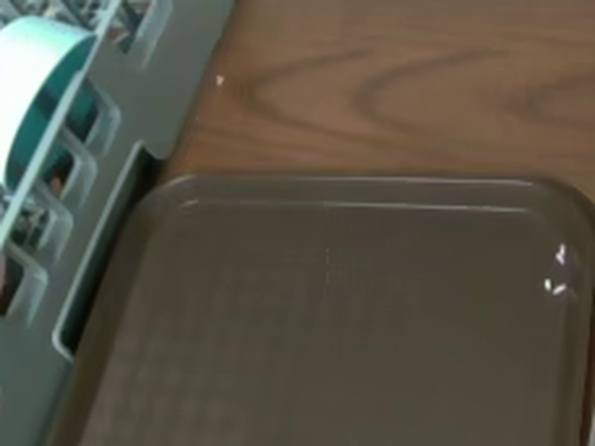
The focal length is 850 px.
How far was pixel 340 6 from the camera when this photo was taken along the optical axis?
615 mm

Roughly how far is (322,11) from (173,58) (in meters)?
0.114

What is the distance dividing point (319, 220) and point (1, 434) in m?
0.223

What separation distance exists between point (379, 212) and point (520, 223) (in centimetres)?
8.5

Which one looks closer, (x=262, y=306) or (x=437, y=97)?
(x=262, y=306)

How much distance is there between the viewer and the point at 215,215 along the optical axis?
556mm

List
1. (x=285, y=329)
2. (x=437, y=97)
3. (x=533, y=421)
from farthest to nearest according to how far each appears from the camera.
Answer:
(x=437, y=97) > (x=285, y=329) > (x=533, y=421)

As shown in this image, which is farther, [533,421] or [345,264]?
[345,264]

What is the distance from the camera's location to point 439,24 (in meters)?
0.576

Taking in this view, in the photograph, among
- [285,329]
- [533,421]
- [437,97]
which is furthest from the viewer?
[437,97]

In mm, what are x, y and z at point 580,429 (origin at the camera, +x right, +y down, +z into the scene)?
(141, 103, 414)

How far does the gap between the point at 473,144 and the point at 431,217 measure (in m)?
0.056

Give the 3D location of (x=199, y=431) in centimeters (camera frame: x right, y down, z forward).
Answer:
(-5.6, 12.0, 48.2)

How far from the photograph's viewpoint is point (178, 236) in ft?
1.829

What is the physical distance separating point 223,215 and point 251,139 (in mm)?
61

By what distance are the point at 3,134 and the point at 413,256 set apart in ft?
0.825

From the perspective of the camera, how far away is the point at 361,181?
526 millimetres

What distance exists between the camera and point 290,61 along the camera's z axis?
0.605m

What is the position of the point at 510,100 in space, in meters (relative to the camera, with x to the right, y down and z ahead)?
(0.132, -0.076, 0.526)

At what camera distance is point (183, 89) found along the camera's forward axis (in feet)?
1.982

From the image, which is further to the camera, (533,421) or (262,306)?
(262,306)

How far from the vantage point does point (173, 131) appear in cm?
59.8

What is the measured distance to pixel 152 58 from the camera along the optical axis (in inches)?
22.62
